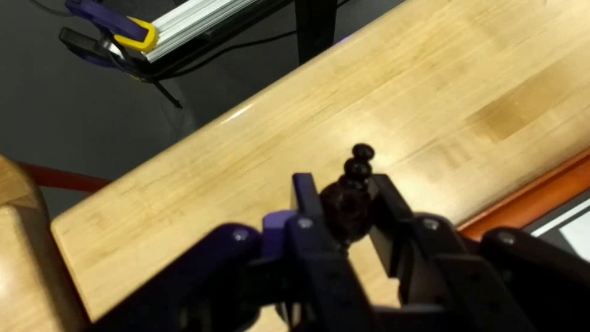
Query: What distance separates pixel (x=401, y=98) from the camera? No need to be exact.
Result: Estimated at 323 mm.
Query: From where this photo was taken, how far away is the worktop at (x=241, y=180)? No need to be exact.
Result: I'd estimate 320 mm.
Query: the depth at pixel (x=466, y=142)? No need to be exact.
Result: Looks like 313 mm.
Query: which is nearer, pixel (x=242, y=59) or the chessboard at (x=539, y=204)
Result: Closer: the chessboard at (x=539, y=204)
